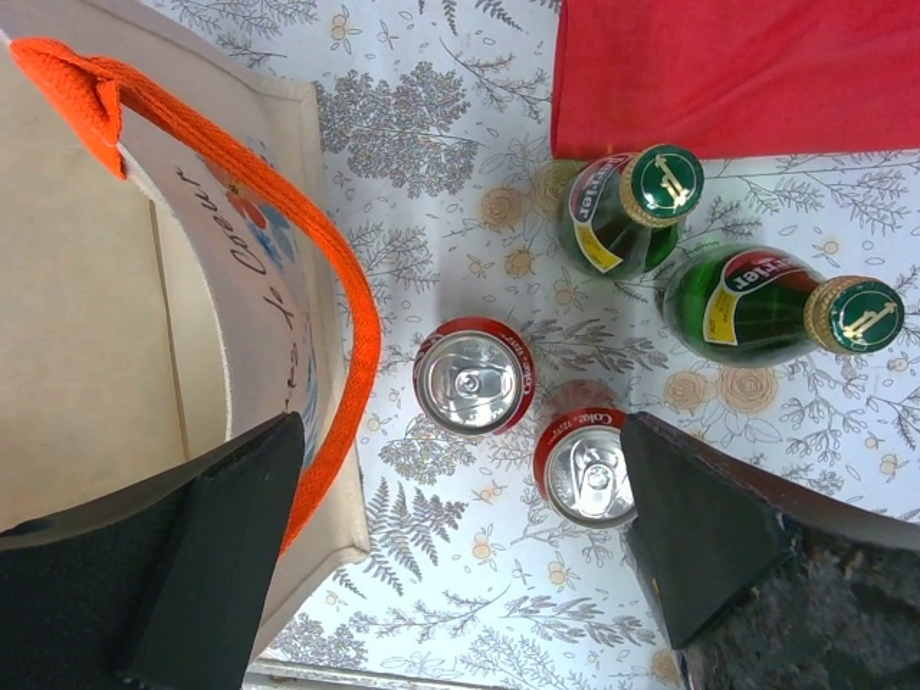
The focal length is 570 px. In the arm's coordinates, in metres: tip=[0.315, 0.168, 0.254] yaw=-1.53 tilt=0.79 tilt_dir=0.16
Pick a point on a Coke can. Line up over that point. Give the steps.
Coke can: at (475, 365)
Spot straight below the gripper: (498, 363)
Offset right in the image ~ -0.012 m
Offset up in the image ~ -0.002 m
Image right, in the arm's axes = (cos(yaw), sin(yaw)) = (cos(-1.53), sin(-1.53)) = (0.041, -0.999)
Image up, in the arm's axes = (-sin(yaw), cos(yaw)) = (0.999, 0.041)
Move = offset right * image right + offset up * image up = -0.012 * (0.041, -0.999) + (-0.002) * (0.999, 0.041) = (-0.002, 0.012) m
New position = tip + move = (0.315, 0.168) + (-0.002, 0.012) = (0.313, 0.180) m
Distance to move = sqrt((-0.002)**2 + 0.012**2) = 0.012 m
Lined up to begin with (within 0.02 m)? 0.012 < 0.02, so yes
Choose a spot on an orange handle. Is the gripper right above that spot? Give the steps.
Orange handle: at (88, 89)
Spot straight below the gripper: (498, 363)
Offset right in the image ~ -0.105 m
Offset up in the image ~ 0.090 m
Image right, in the arm's axes = (cos(yaw), sin(yaw)) = (cos(-1.53), sin(-1.53)) = (0.041, -0.999)
Image up, in the arm's axes = (-sin(yaw), cos(yaw)) = (0.999, 0.041)
Move = offset right * image right + offset up * image up = -0.105 * (0.041, -0.999) + 0.090 * (0.999, 0.041) = (0.086, 0.109) m
New position = tip + move = (0.315, 0.168) + (0.086, 0.109) = (0.401, 0.277) m
Distance to move = sqrt(0.086**2 + 0.109**2) = 0.139 m
Lined up (within 0.02 m)? 0.139 >= 0.02, so no
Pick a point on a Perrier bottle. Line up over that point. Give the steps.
Perrier bottle: at (742, 305)
Spot straight below the gripper: (498, 363)
Offset right in the image ~ 0.111 m
Offset up in the image ~ 0.029 m
Image right, in the arm's axes = (cos(yaw), sin(yaw)) = (cos(-1.53), sin(-1.53)) = (0.041, -0.999)
Image up, in the arm's axes = (-sin(yaw), cos(yaw)) = (0.999, 0.041)
Move = offset right * image right + offset up * image up = 0.111 * (0.041, -0.999) + 0.029 * (0.999, 0.041) = (0.034, -0.110) m
New position = tip + move = (0.315, 0.168) + (0.034, -0.110) = (0.349, 0.058) m
Distance to move = sqrt(0.034**2 + (-0.110)**2) = 0.115 m
Lined up to begin with (within 0.02 m)? 0.115 >= 0.02, so no
